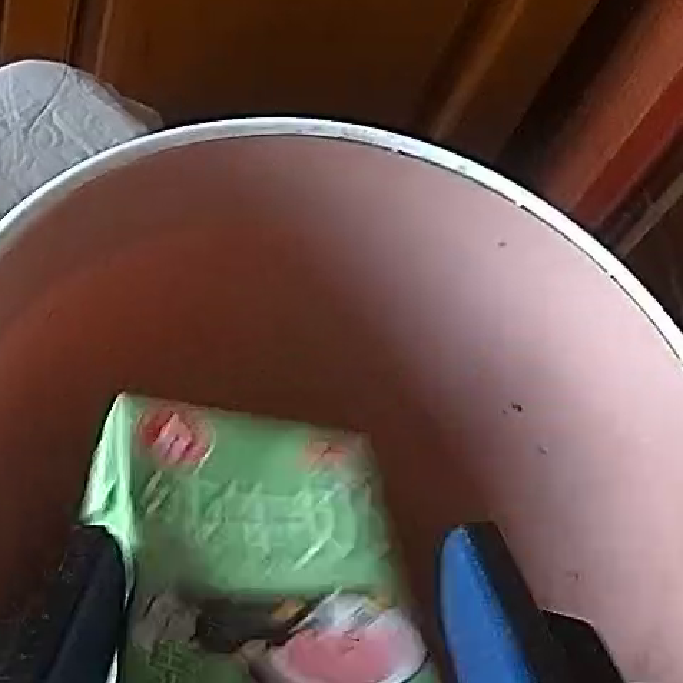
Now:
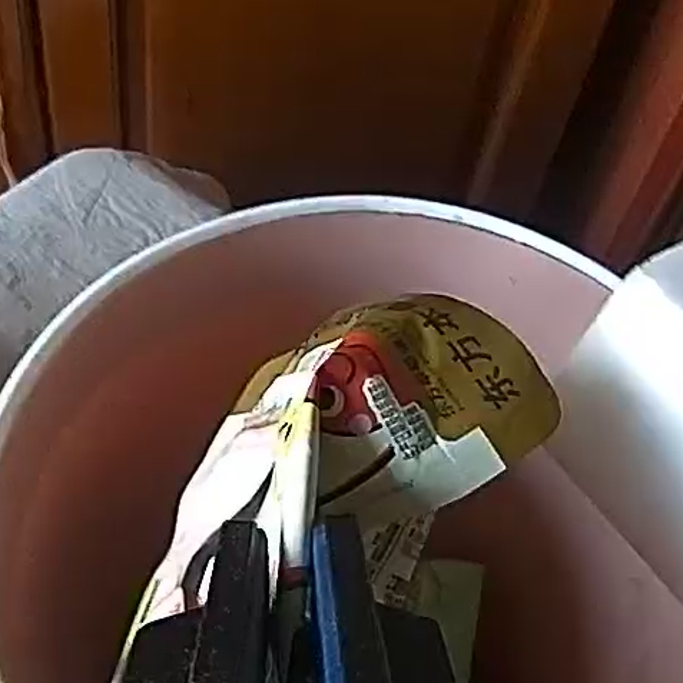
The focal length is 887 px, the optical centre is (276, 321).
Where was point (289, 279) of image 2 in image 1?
[273, 204]
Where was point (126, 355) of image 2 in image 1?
[90, 255]
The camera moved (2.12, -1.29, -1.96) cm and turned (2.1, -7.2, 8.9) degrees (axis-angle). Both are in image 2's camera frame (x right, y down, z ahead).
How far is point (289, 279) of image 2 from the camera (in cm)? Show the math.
Match in image 1: (273, 204)
Lens distortion: small
Without the rotation = (273, 204) rotated by (-2.1, 7.2, -8.9) degrees = (369, 229)
Parallax in x = 369 − 289 = 80 px
Pixels from centre = 369 − 276 = 93 px
Depth = (focal length × move right − pixels from centre × move ahead) / parallax = (887 × 2.12 − 93 × (-1.96)) / 80 = (1880.44 − (-182.28)) / 80 = 2062.72 / 80 = 25.8 cm
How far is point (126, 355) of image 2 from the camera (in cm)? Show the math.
Match in image 1: (90, 255)
Lens distortion: small
Without the rotation = (90, 255) rotated by (-2.1, 7.2, -8.9) degrees = (198, 309)
Parallax in x = 198 − 126 = 72 px
Pixels from centre = 198 − 276 = -78 px
Depth = (focal length × move right − pixels from centre × move ahead) / parallax = (887 × 2.12 − (-78) × (-1.96)) / 72 = (1880.44 − 152.88) / 72 = 1727.56 / 72 = 24.0 cm
